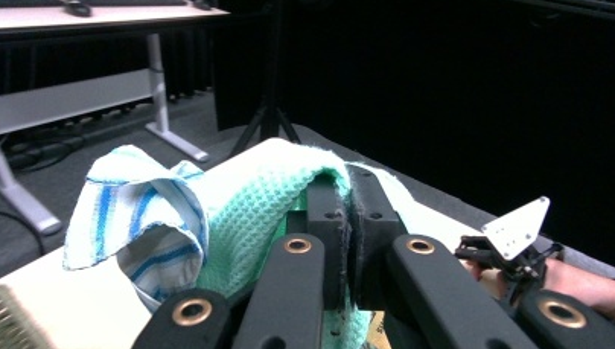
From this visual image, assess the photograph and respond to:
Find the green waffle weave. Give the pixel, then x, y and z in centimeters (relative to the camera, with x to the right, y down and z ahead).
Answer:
(267, 211), at (-1.2, 1.1, 9.8)

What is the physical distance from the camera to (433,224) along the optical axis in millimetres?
601

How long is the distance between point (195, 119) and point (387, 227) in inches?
89.74

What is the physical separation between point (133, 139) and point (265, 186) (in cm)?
205.1

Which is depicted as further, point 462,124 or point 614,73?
point 462,124

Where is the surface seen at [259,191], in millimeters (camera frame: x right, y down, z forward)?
(-14, 5, 98)

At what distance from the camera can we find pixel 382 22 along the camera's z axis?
1.054 meters

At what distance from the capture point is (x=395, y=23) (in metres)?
1.027

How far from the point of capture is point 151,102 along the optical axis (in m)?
2.247

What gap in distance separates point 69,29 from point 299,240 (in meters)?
1.193

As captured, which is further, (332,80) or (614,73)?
(332,80)

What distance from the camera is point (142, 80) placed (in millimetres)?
1767

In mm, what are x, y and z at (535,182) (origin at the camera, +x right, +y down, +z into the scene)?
(633, 21, 909)

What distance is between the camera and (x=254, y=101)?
1.764 meters

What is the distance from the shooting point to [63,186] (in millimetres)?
1499

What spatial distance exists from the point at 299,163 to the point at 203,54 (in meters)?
2.574

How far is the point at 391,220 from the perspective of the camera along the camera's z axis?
0.079 metres

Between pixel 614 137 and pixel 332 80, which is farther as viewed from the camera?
pixel 332 80
